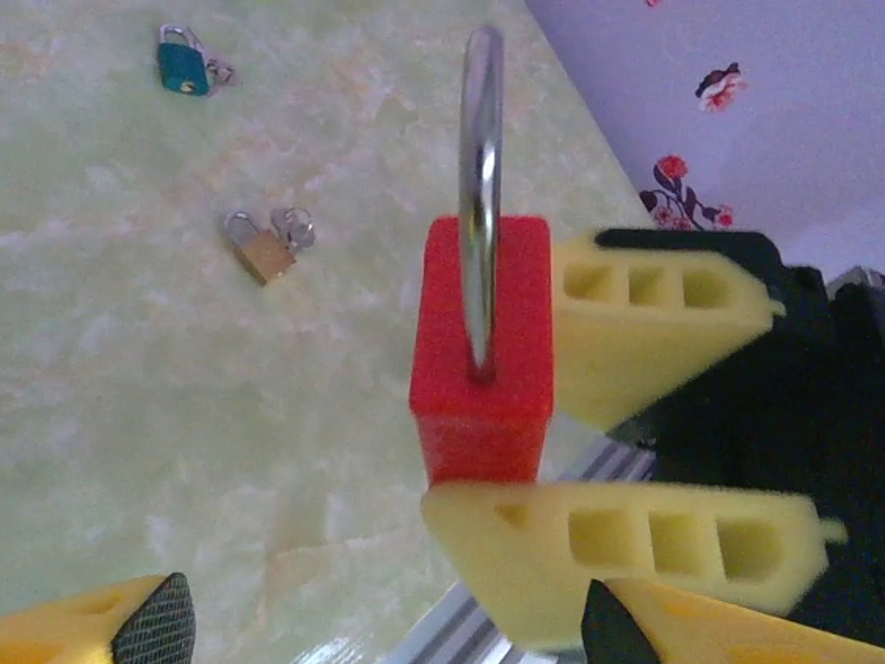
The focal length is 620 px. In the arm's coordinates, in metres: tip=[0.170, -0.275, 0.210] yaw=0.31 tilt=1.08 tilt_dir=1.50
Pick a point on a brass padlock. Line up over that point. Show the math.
Brass padlock: at (258, 248)
Where the gripper would land: (110, 627)
Offset right in the image ≈ 0.036 m
Offset up in the image ≈ 0.190 m
Image right, in the arm's axes = (cos(yaw), sin(yaw)) = (cos(0.31), sin(0.31)) = (0.952, 0.305)
Image up, in the arm's axes = (-sin(yaw), cos(yaw)) = (-0.305, 0.952)
Move = offset right * image right + offset up * image up = 0.036 * (0.952, 0.305) + 0.190 * (-0.305, 0.952) = (-0.024, 0.192) m
Target = tip + move = (0.170, -0.275) + (-0.024, 0.192) = (0.146, -0.083) m
Length of the move = sqrt((-0.024)^2 + 0.192^2) = 0.193 m
Lined up to begin with (within 0.02 m)? 0.193 >= 0.02, so no
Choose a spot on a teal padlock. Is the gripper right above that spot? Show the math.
Teal padlock: at (182, 63)
Where the gripper would land: (110, 627)
Offset right in the image ≈ -0.023 m, after correcting for the viewing angle (in raw pixels, the point is right of the landing spot)
Offset up in the image ≈ 0.291 m
Image right, in the arm's axes = (cos(yaw), sin(yaw)) = (cos(0.31), sin(0.31)) = (0.952, 0.305)
Image up, in the arm's axes = (-sin(yaw), cos(yaw)) = (-0.305, 0.952)
Move = offset right * image right + offset up * image up = -0.023 * (0.952, 0.305) + 0.291 * (-0.305, 0.952) = (-0.111, 0.270) m
Target = tip + move = (0.170, -0.275) + (-0.111, 0.270) = (0.059, -0.005) m
Length of the move = sqrt((-0.111)^2 + 0.270^2) = 0.292 m
Lined up (within 0.02 m)? 0.292 >= 0.02, so no
